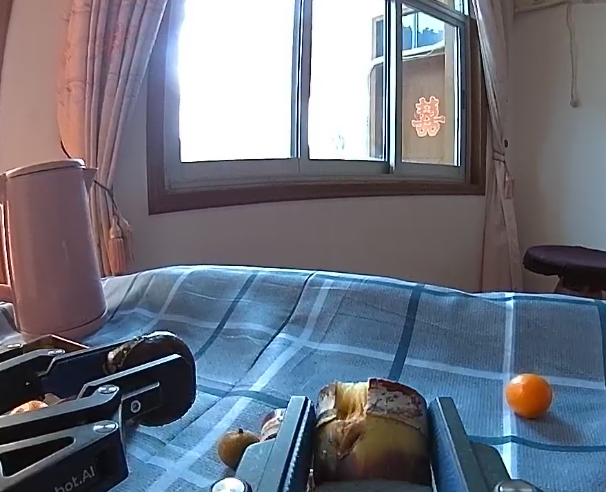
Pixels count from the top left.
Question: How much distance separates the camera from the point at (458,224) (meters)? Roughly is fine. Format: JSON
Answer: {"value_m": 2.16}

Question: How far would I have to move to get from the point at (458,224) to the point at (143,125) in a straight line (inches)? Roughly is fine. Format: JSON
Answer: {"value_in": 65}

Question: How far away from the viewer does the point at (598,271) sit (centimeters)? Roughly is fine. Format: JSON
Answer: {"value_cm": 156}

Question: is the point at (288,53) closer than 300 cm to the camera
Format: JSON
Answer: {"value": true}

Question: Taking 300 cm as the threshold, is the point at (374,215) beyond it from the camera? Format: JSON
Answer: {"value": false}

